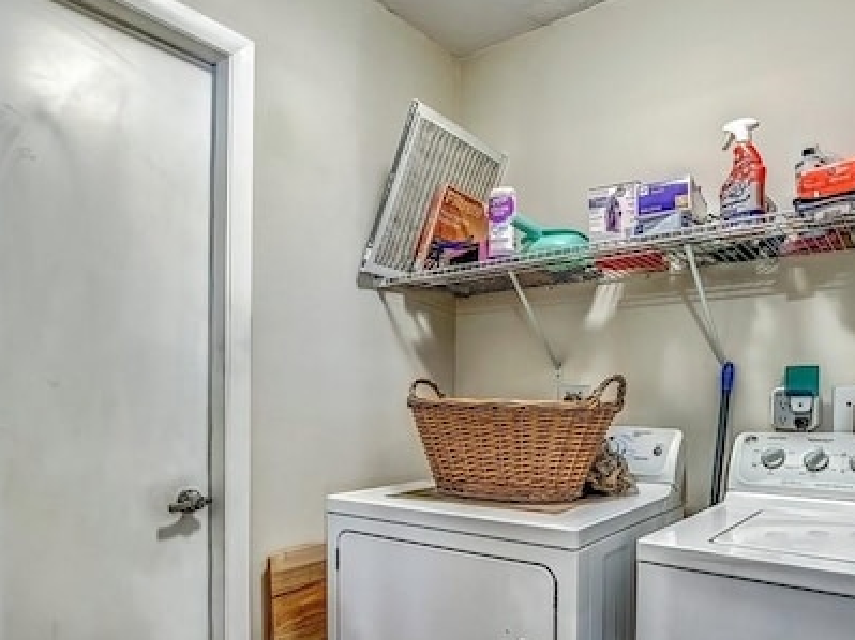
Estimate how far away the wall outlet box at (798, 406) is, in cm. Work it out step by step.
Edges: (771, 408), (819, 408)
Actual span ≈ 12.9 cm
Span in pixels = 819 - 771 = 48 px
Focal length ≈ 630 px
Distance = focal length · actual span / span in pixels = 630 · 12.9 / 48 = 169.3 cm
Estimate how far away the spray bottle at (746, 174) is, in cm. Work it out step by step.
Edges: (741, 117), (743, 216)
Actual span ≈ 24.3 cm
Span in pixels = √((743 - 741)² + (216 - 117)²) = 99 px
Distance = focal length · actual span / span in pixels = 630 · 24.3 / 99 = 154.6 cm
